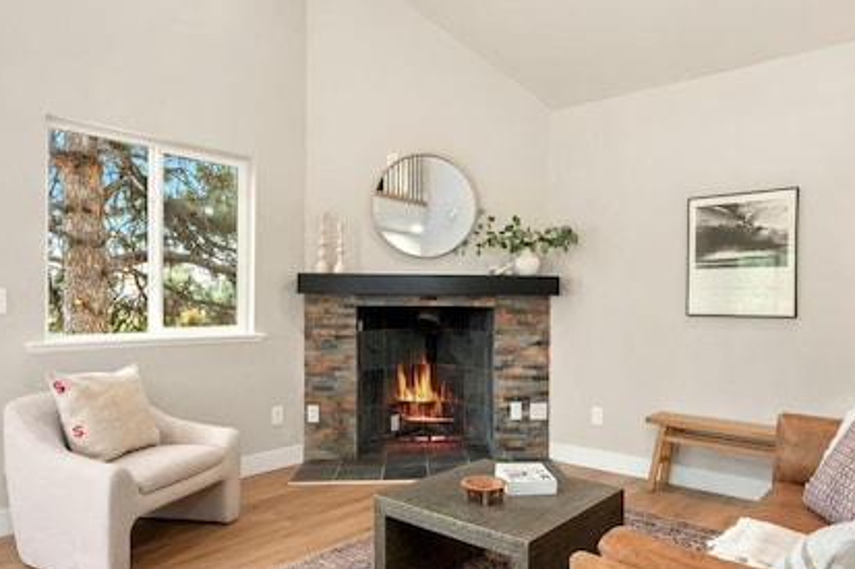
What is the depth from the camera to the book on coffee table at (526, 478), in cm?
230.9
